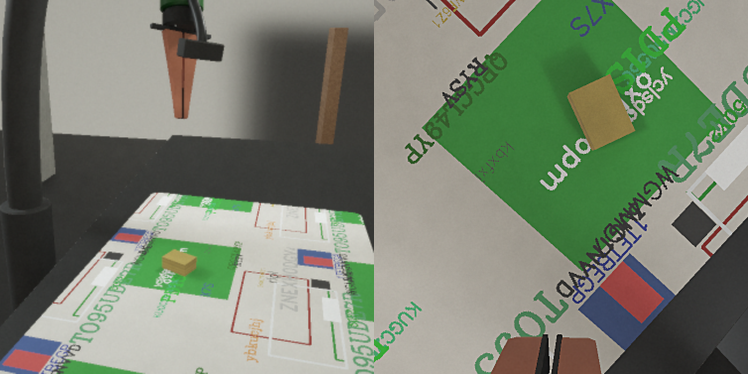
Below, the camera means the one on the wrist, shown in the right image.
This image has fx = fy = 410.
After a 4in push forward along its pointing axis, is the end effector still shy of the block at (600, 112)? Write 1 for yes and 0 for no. 1
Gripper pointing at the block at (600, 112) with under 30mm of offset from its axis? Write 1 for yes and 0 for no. 1
